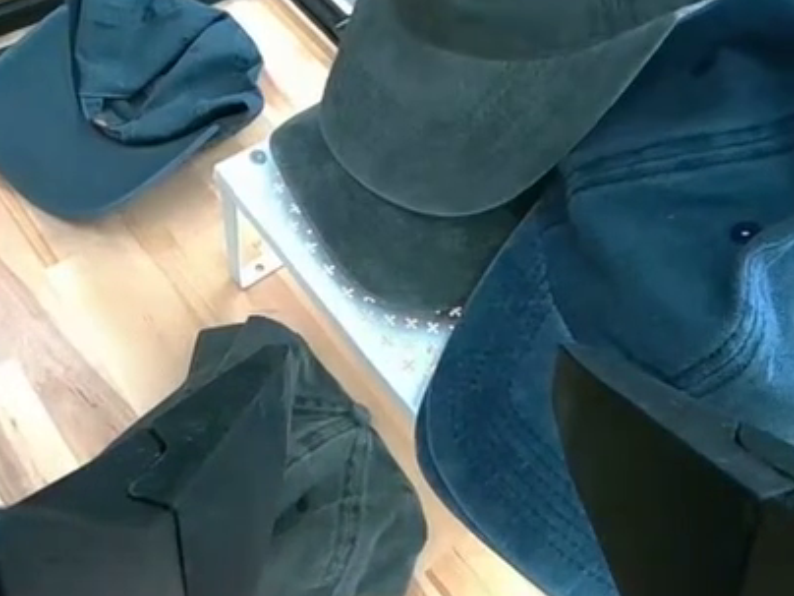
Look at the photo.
**alignment move for the dark green hat at (301, 465)?
(1) right 5.2 centimetres and up 18.6 centimetres
(2) right 5.2 centimetres and down 18.6 centimetres
(3) left 5.2 centimetres and up 18.6 centimetres
(4) left 5.2 centimetres and down 18.6 centimetres**
4

**I need to line up with the blue denim hat at (753, 240). How far sideways?
(1) right 11.8 centimetres
(2) left 11.8 centimetres**
1

**How much more must the gripper move forward for its fingers to be level with the dark green hat at (301, 465)?
(1) 58.8 centimetres
(2) 20.6 centimetres
(3) 99.3 centimetres
(4) 34.8 centimetres**
2

**Ignoring left-right and up-down, how far ahead of the fingers along the gripper's pointing direction is the blue denim hat at (753, 240)?
(1) 10.6 centimetres
(2) 16.5 centimetres**
1

